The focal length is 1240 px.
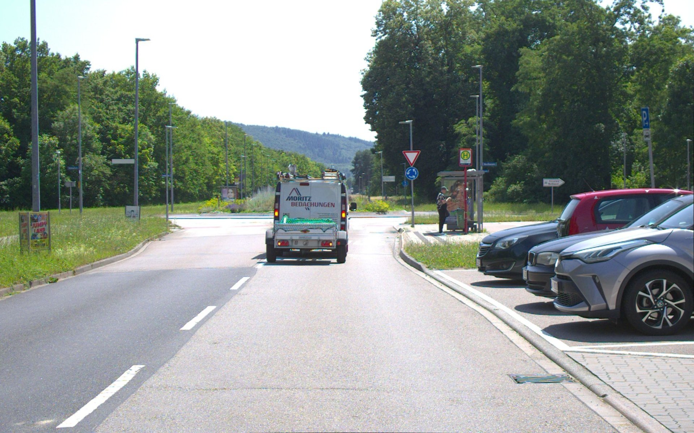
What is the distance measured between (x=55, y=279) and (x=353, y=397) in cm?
1479

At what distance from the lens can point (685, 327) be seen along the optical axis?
12398mm

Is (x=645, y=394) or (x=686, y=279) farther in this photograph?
(x=686, y=279)

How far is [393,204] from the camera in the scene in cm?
7942

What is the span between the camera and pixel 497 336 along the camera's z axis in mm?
13584

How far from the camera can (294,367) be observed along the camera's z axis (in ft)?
36.6

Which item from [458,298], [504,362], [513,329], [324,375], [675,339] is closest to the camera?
[324,375]

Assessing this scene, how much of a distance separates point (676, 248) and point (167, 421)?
6110 millimetres

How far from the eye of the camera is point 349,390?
32.5 feet

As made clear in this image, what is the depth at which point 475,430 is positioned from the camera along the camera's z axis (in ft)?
26.8

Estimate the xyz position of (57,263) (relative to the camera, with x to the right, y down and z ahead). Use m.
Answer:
(-5.69, 1.02, 24.52)

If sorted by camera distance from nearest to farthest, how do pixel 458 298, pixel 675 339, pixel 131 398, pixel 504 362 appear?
pixel 131 398 → pixel 504 362 → pixel 675 339 → pixel 458 298

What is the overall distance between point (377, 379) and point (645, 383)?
7.23 ft

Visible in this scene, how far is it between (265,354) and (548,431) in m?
4.49

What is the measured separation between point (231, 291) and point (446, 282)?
4066mm

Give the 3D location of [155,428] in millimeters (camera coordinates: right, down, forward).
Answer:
(-1252, 1431, 8223)

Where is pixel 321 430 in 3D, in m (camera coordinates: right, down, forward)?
(-0.15, 1.42, 8.12)

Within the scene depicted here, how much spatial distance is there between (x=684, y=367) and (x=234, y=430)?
441 cm

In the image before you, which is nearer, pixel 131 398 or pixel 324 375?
pixel 131 398

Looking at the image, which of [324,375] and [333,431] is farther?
[324,375]

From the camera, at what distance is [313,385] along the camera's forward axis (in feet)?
32.8

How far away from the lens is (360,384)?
10229mm

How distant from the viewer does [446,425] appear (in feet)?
27.5
